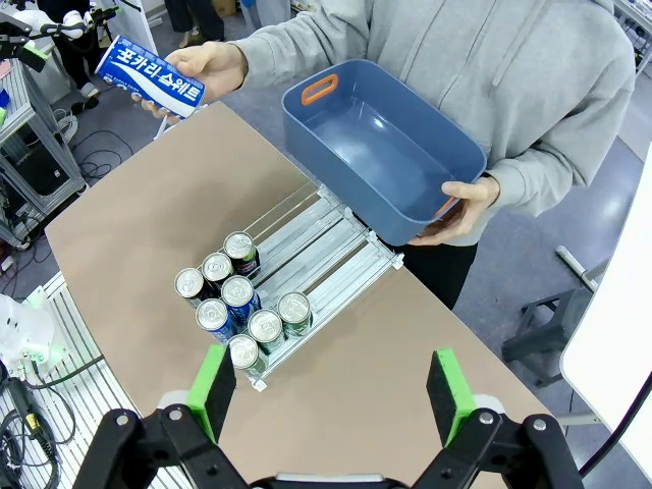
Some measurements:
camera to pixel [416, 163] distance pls 58.9 cm
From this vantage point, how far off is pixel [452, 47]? 47.8 cm
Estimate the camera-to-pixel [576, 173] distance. 51.2 cm
